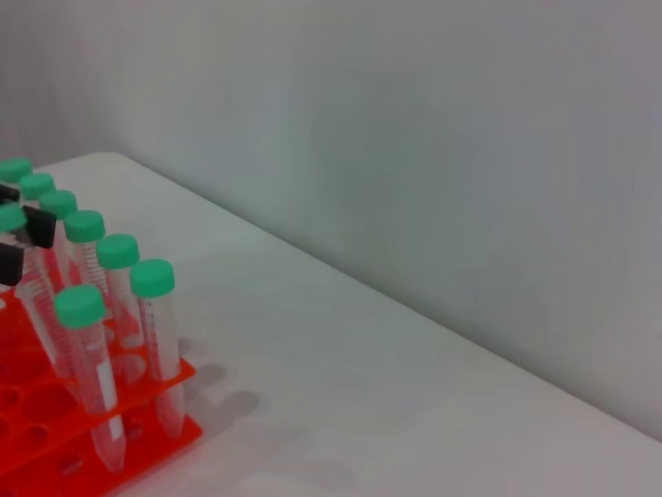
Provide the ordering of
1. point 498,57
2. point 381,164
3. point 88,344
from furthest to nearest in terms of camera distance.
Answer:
1. point 381,164
2. point 498,57
3. point 88,344

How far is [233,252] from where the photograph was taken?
23.40 inches

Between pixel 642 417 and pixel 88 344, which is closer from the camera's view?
pixel 88 344

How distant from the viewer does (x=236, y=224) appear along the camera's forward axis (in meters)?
0.641

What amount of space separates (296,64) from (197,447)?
31.0 cm

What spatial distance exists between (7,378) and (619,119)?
377mm

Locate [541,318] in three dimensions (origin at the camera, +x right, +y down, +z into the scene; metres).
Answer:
(0.144, 0.048, 0.445)

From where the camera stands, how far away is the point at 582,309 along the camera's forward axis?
0.419 metres

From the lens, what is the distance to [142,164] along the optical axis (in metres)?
0.786

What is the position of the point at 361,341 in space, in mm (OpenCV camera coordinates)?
(18, 70, 481)

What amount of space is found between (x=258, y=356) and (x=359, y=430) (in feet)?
0.333

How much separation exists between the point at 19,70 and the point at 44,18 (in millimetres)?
160

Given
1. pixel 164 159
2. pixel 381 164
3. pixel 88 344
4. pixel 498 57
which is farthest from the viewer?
pixel 164 159

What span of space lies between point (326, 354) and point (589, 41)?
27.0 centimetres

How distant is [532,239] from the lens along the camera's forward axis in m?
0.425

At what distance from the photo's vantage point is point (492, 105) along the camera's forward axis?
407 mm

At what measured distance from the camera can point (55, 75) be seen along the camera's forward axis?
85.1cm

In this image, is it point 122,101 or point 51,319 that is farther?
point 122,101

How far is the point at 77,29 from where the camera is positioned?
2.502ft

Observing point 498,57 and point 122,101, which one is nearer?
point 498,57

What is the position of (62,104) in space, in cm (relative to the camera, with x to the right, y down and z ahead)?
(-37.8, -20.1, 87.0)

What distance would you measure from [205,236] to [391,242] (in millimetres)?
202

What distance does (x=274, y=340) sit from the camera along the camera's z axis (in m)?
0.480
